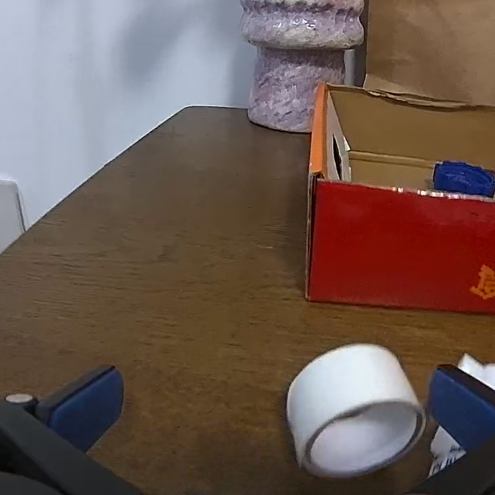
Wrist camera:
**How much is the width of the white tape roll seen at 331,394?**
4.2 cm

